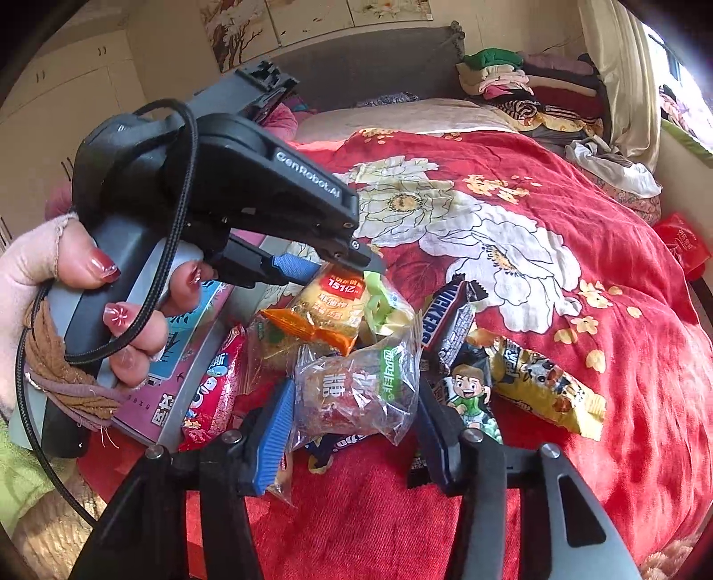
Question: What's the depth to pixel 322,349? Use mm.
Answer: about 136 mm

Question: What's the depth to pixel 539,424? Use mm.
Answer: about 111 mm

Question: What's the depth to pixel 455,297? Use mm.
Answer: about 158 mm

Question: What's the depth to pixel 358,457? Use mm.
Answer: about 137 mm

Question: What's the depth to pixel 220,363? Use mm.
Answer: about 176 mm

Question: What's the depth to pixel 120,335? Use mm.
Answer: about 66 mm

